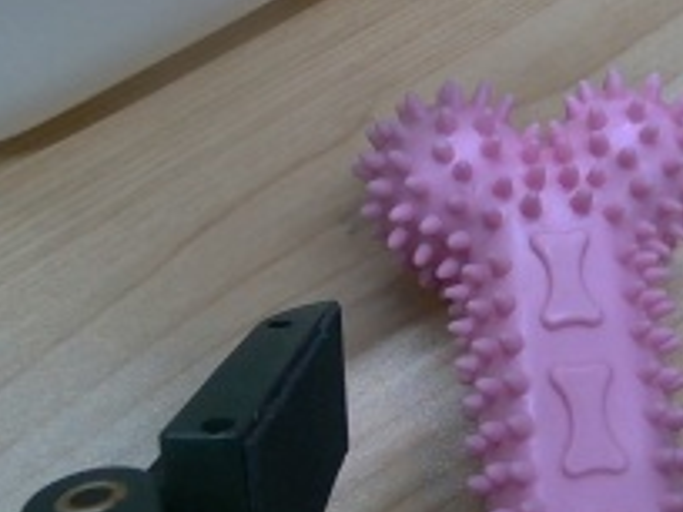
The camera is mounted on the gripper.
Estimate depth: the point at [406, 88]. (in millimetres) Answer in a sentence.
The distance between the lens and the point at [406, 88] is 153 mm.
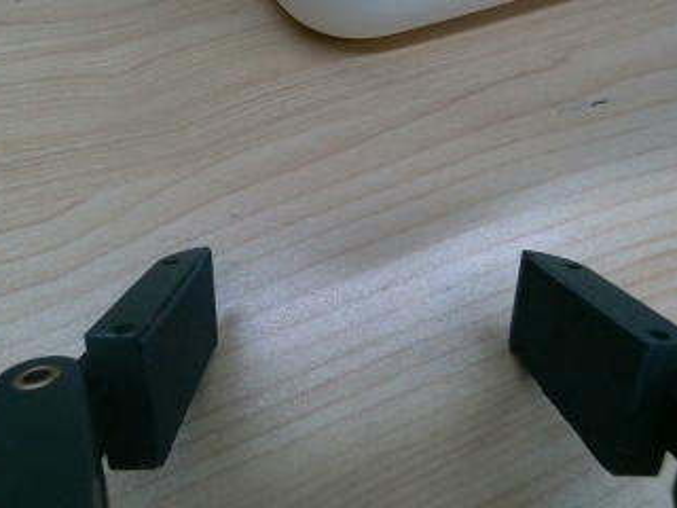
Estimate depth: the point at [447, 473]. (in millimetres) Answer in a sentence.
The distance between the lens and the point at [447, 473] is 94 mm.
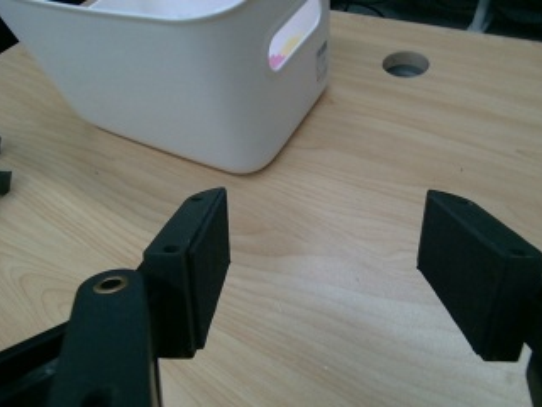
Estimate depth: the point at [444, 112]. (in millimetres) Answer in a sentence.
The distance between the lens and the point at [444, 112] is 339 mm.
